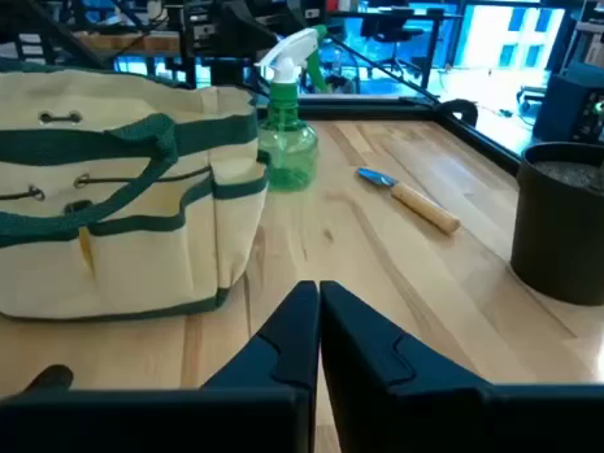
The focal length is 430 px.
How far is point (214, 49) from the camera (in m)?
0.480
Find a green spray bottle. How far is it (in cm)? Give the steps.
Position in the image: (289, 140)
Endpoints: (291, 35), (291, 190)
Span in the image = 190 - 35 = 155 px
True span ≈ 16.4 cm
Distance = focal length * true span / span in the image = 430 * 16.4 / 155 = 45.5 cm
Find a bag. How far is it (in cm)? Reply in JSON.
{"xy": [83, 174], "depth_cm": 21.9}
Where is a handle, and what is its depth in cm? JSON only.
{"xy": [424, 207], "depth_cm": 44.1}
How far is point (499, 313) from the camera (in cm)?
31.9
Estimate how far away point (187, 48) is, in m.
0.481
